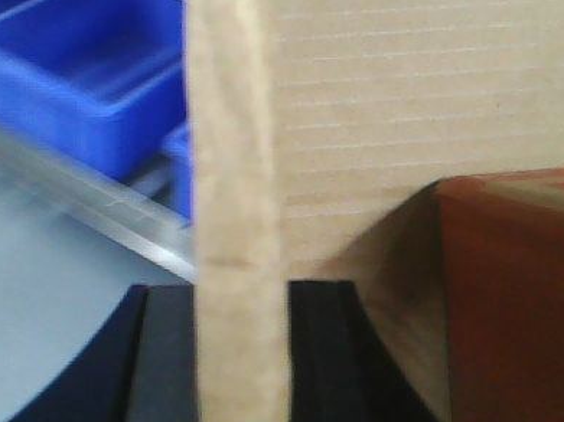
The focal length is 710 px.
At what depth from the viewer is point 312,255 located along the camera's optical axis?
0.255m

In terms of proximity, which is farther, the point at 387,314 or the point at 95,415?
the point at 387,314

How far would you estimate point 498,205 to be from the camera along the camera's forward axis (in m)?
0.196

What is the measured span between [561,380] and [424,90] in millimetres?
119

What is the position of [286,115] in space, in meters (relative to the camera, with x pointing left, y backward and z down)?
(-0.002, -0.248, -0.033)

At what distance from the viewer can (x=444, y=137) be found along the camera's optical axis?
10.25 inches

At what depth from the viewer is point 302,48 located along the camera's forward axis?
244 mm

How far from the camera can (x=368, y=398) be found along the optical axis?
83 mm

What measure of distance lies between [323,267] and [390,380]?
0.168 meters

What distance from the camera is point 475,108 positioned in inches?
10.29

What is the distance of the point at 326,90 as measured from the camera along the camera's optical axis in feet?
0.817

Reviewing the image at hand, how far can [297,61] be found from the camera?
245 millimetres

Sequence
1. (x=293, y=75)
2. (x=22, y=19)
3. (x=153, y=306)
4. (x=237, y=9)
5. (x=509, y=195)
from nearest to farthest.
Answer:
(x=237, y=9), (x=153, y=306), (x=509, y=195), (x=293, y=75), (x=22, y=19)

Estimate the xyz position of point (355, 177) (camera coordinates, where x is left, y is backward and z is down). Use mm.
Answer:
(-26, -256, -12)

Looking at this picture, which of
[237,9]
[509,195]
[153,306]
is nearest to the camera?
[237,9]

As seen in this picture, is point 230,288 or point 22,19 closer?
point 230,288

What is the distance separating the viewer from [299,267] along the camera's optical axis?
0.830ft

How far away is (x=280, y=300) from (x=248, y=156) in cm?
1.7

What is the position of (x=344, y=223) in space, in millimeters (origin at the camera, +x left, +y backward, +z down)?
(-22, -258, 4)

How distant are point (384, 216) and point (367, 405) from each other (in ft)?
0.593

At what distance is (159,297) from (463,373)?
0.166 m

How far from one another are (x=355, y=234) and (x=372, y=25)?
0.075m

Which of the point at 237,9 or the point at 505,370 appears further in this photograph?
the point at 505,370
